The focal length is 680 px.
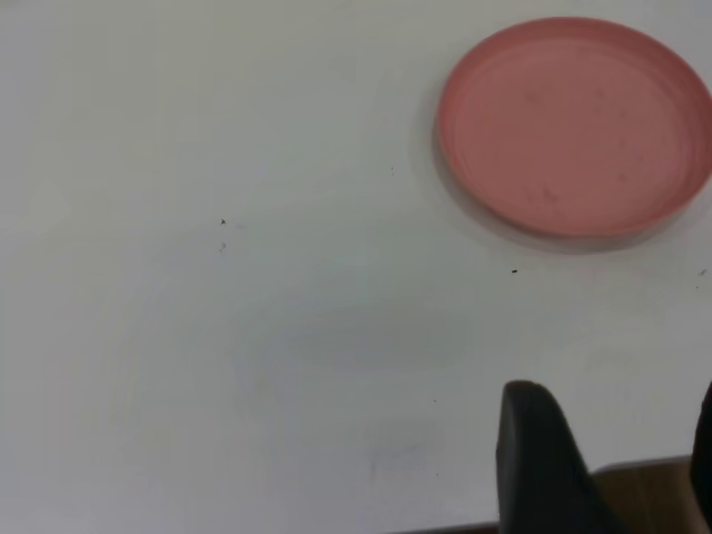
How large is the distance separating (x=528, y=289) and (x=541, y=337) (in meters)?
0.035

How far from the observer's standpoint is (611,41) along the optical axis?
0.548 m

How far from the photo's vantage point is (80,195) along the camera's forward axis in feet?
1.695

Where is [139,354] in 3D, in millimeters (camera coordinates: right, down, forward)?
(-149, 53, 457)

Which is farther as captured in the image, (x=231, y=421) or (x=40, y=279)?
(x=40, y=279)

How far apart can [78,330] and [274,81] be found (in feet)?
0.805

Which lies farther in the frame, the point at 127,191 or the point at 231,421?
the point at 127,191

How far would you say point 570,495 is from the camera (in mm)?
90

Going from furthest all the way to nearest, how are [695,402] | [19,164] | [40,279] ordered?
[19,164] → [40,279] → [695,402]

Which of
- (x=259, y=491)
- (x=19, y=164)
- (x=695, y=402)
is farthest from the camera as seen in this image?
(x=19, y=164)

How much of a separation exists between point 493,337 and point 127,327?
246 mm

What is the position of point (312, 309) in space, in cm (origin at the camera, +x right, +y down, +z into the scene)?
(-3.5, 2.4, 46.3)

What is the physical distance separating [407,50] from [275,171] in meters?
0.154

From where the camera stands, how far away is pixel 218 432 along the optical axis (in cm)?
43.0

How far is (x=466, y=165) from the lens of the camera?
19.75 inches

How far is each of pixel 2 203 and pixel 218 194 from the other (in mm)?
163

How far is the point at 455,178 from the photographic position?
503 millimetres

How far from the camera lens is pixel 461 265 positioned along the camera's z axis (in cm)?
47.1

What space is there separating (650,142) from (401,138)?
18.2cm

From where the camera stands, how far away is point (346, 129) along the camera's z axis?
0.528 meters

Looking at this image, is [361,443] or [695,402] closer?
[695,402]

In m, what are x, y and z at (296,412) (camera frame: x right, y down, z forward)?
(-0.043, 0.087, 0.432)

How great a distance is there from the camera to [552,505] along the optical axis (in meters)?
0.087
